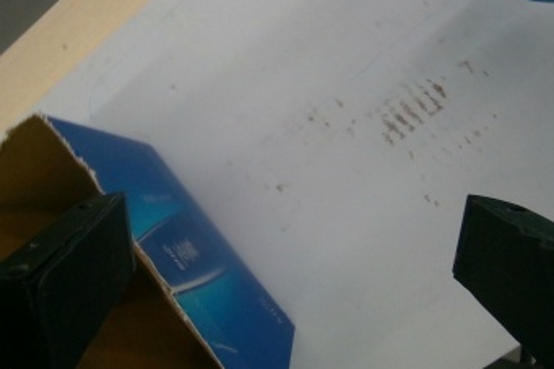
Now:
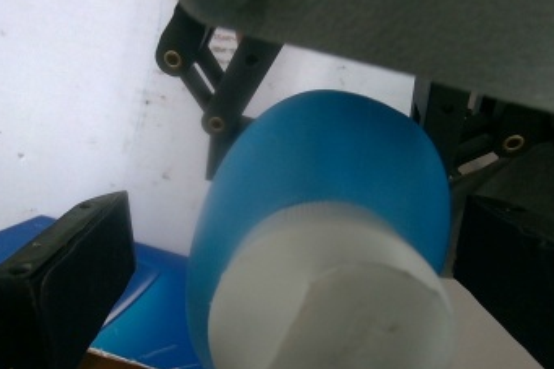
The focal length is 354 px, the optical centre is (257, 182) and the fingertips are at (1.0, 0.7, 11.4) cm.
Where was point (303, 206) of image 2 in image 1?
out of view
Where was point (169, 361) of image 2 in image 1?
[232, 364]
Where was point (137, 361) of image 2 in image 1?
[209, 346]
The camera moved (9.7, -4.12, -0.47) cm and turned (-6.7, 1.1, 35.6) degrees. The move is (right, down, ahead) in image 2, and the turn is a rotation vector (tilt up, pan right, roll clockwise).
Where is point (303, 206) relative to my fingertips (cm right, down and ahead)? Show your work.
In image 1: out of view, so can't triangulate
Depth ~ 7.5 cm
Right of the camera = (x - centre x) * depth / focal length = (303 - 257) * 7.5 / 354 = 1.0 cm
Down from the camera = (y - centre y) * depth / focal length = (206 - 182) * 7.5 / 354 = 0.5 cm
Offset = (right, down, depth) - fingertips = (1.0, 0.5, 7.5) - (1.0, 0.7, 11.4) = (0.0, -0.2, -3.9) cm
If I closed now, would that point be between the fingertips? maybe
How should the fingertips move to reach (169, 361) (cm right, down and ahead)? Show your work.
In image 1: (232, 364)
Lens distortion: small
With the camera's turn undone = (232, 364) rotated by (6.7, -1.1, -35.6) degrees = (320, 300)
Shift in x = 320 - 169 = 151 px
Pixels from centre = 320 - 257 = 63 px
Depth = (focal length * move right - pixels from centre * move ahead) / shift = (354 * 9.7 - 63 * (-0.47)) / 151 = (3433.8 - (-29.61)) / 151 = 3463.41 / 151 = 22.9 cm
Right of the camera = (x - centre x) * depth / focal length = (169 - 257) * 22.9 / 354 = -5.7 cm
Down from the camera = (y - centre y) * depth / focal length = (361 - 182) * 22.9 / 354 = 11.6 cm
Offset = (right, down, depth) - fingertips = (-5.7, 11.6, 22.9) - (1.0, 0.7, 11.4) = (-6.7, 10.9, 11.5) cm
If I closed now, would that point be between the fingertips? no
